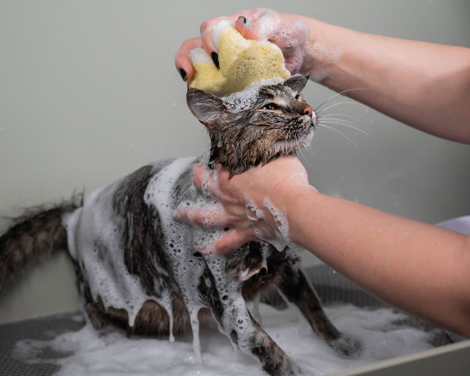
Give your best guess for how wide the soapy sponge at (236, 62) is. Measure in centimeters. 9.5cm
